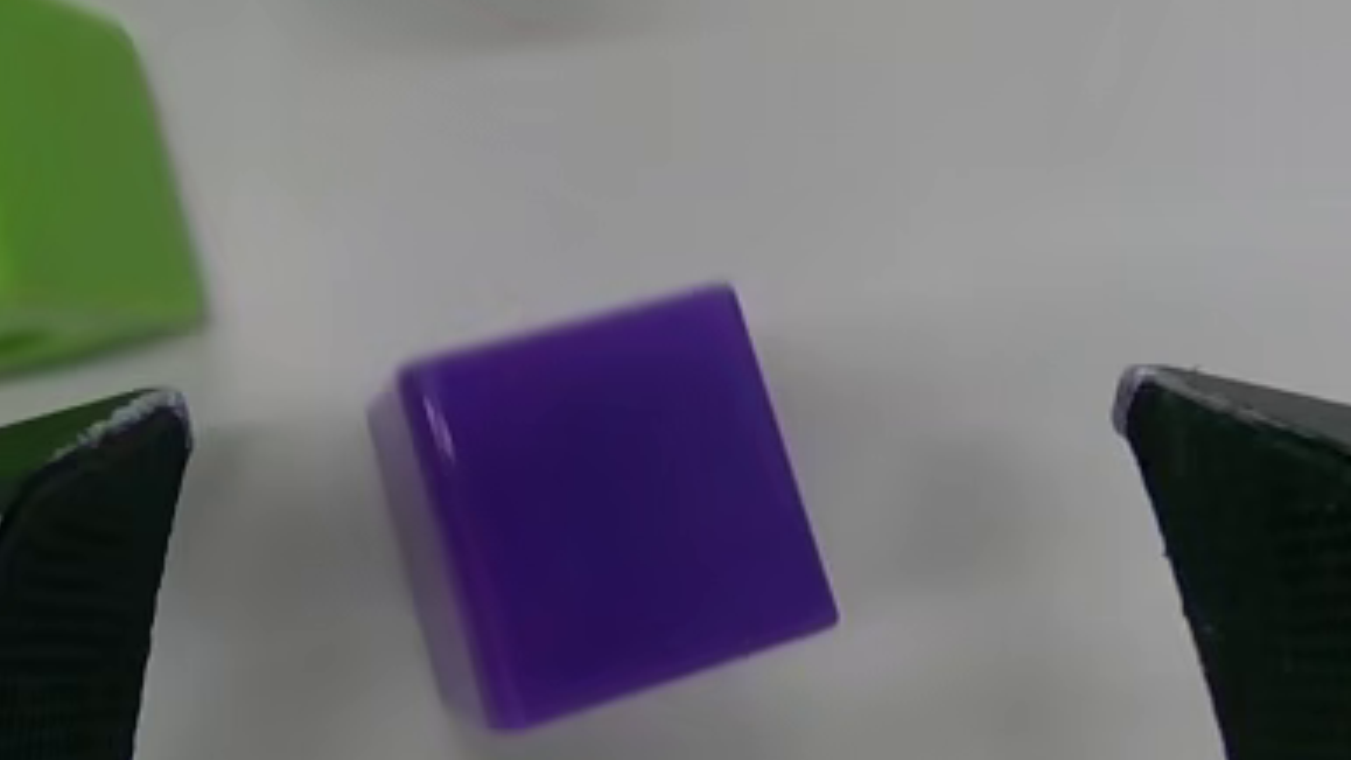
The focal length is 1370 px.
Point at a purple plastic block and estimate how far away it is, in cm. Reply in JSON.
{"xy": [600, 513], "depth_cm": 10.9}
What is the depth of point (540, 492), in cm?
10.8
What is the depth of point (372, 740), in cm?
12.1
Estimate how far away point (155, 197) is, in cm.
12.4
